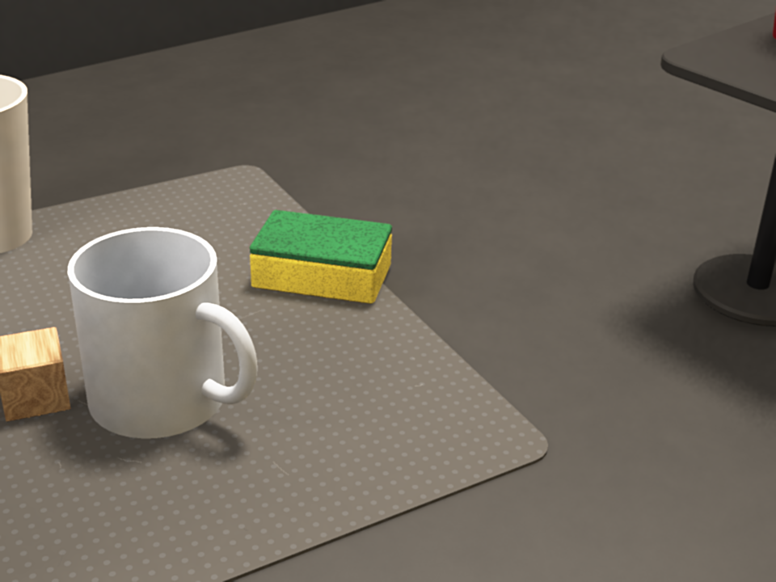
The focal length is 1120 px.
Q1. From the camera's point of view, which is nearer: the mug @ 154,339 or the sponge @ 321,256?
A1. The mug

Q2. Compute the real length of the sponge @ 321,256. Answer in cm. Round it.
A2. 10 cm

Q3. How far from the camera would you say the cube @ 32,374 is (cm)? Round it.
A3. 66 cm

